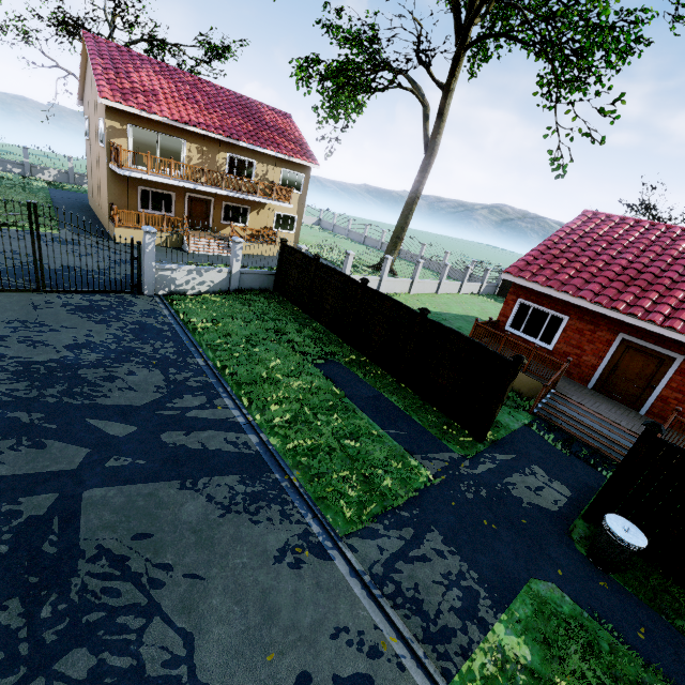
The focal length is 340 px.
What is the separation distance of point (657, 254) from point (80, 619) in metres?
18.6

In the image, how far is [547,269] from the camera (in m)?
13.4

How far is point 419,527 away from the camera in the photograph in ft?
20.9

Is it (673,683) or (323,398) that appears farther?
(323,398)

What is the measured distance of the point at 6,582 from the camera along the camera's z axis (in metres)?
4.25

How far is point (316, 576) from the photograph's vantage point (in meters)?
5.22

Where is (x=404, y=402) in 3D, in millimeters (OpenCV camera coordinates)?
(1835, 1803, 10211)

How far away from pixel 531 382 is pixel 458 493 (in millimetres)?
6697

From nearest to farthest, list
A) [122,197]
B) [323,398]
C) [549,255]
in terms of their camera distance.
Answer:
[323,398] → [549,255] → [122,197]

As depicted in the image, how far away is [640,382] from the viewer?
37.8 ft

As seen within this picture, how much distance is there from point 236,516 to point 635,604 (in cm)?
705

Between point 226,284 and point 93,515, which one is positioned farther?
point 226,284

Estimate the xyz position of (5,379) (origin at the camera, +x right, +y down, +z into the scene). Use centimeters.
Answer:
(-726, 80, 739)

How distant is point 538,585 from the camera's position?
5828mm

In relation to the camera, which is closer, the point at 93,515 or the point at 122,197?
the point at 93,515

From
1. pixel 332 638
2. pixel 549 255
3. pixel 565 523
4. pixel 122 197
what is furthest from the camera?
pixel 122 197

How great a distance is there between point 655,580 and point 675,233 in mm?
13520

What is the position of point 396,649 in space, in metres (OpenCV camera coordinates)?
(0.73, 4.14, 4.62)

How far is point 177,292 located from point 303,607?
497 inches

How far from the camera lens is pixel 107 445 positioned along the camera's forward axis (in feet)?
21.2

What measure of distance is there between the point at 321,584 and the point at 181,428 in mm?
4214

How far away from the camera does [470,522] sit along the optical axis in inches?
264

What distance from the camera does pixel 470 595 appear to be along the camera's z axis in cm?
543
